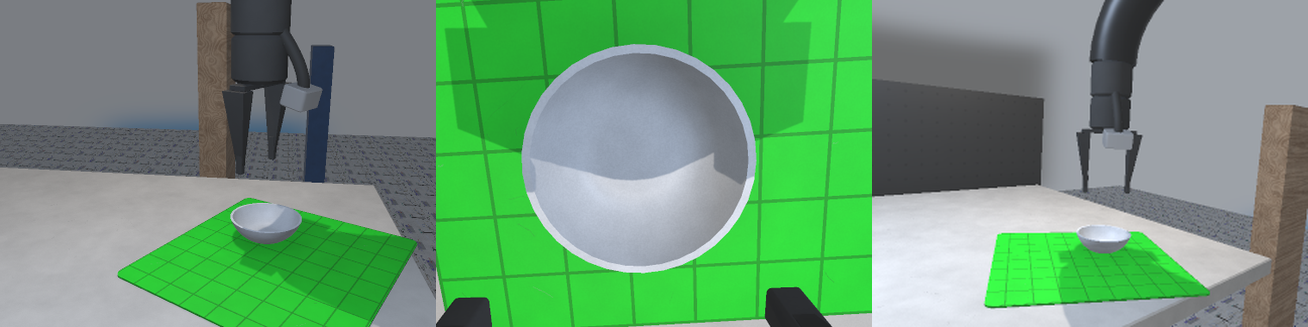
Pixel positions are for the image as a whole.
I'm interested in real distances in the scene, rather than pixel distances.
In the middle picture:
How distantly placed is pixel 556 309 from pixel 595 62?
0.408 feet

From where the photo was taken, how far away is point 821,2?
161 mm

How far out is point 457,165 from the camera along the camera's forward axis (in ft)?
0.546

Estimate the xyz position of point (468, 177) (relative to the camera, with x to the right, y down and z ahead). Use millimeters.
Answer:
(-85, 6, 168)

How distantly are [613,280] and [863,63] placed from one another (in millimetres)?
149

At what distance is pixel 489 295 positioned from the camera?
0.182 m

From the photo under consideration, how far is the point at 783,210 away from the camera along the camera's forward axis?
0.182 meters

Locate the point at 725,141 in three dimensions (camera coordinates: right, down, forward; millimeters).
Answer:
(29, -9, 155)

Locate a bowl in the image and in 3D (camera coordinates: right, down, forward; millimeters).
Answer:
(639, 158), at (-7, -2, 167)

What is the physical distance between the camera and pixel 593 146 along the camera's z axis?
16.4 centimetres

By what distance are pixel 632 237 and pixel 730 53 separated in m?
0.089

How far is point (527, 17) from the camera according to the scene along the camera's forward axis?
0.506ft

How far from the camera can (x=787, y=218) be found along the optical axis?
0.183 meters

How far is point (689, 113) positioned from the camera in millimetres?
161
